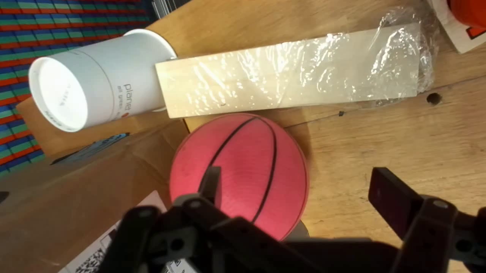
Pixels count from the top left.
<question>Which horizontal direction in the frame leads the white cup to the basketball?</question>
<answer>right</answer>
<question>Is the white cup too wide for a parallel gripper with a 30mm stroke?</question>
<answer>yes</answer>
